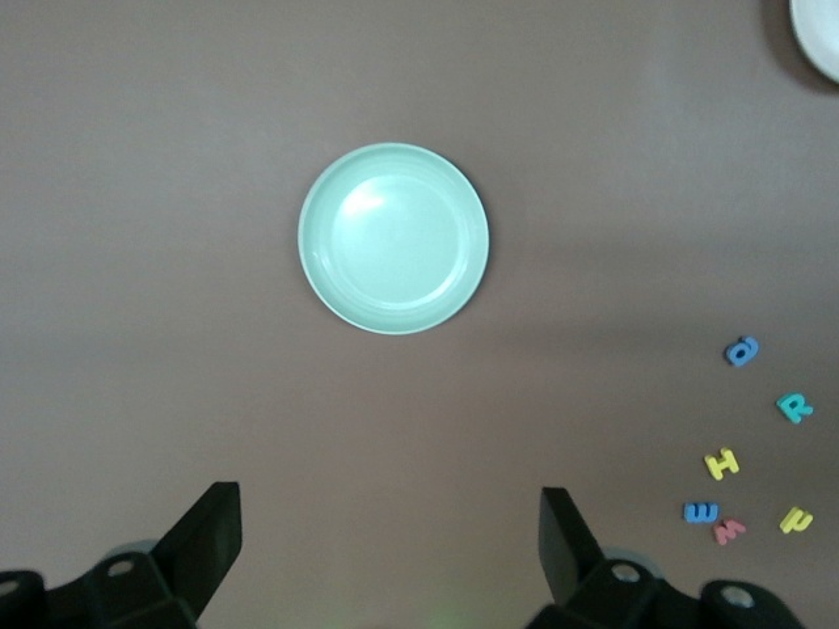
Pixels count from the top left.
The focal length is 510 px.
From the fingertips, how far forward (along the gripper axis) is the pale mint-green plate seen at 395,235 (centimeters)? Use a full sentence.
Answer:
The forward distance from the fingertips along the gripper's pointing direction to the pale mint-green plate seen at 395,235 is 39.9 cm.
